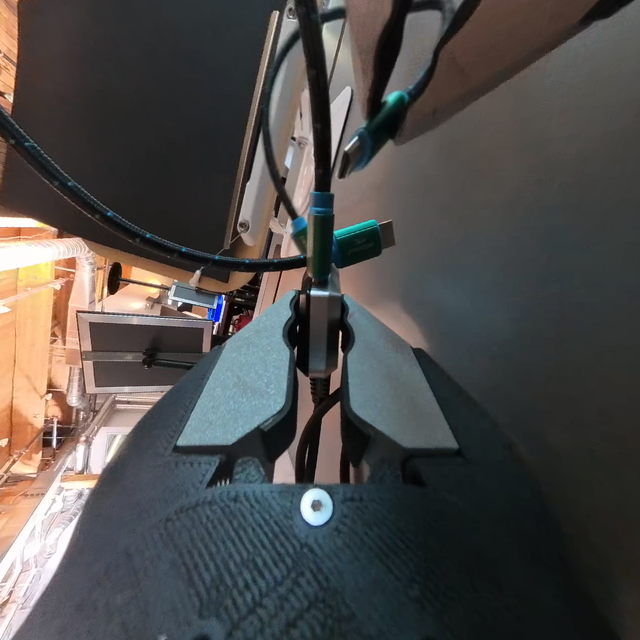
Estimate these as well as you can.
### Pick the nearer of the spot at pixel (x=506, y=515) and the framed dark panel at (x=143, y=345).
the spot at pixel (x=506, y=515)

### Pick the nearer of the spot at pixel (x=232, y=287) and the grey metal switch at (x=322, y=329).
the grey metal switch at (x=322, y=329)

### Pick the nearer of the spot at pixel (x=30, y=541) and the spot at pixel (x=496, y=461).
the spot at pixel (x=496, y=461)

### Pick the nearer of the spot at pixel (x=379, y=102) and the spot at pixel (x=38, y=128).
the spot at pixel (x=379, y=102)

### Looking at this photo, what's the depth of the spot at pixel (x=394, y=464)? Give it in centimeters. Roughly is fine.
6 cm

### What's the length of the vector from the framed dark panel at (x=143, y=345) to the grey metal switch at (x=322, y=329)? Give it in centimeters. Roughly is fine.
78 cm

